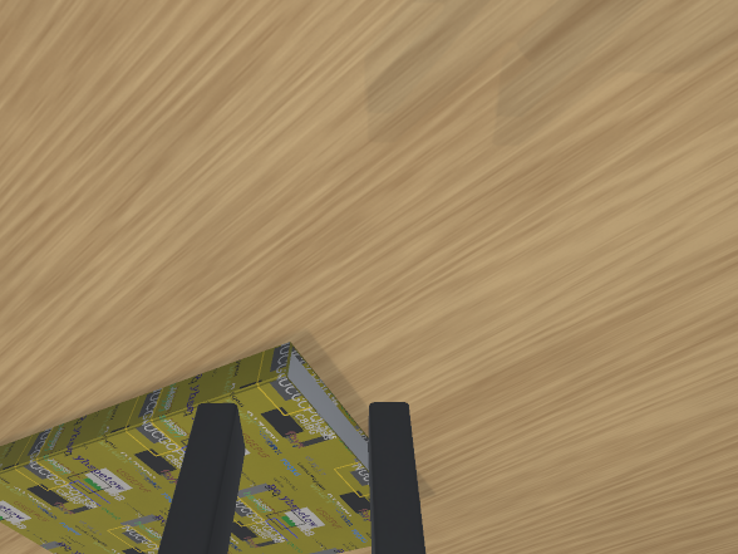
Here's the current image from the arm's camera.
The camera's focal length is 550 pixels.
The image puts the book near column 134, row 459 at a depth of 248 mm.
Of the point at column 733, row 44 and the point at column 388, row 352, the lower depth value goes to the point at column 733, row 44.
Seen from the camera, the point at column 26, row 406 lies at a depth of 255 mm.
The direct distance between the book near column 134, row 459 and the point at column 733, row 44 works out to 269 mm.
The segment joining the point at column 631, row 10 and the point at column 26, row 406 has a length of 285 mm.
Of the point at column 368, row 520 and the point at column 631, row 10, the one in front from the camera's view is the point at column 631, row 10.
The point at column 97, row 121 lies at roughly 166 mm from the camera.
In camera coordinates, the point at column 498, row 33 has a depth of 151 mm.
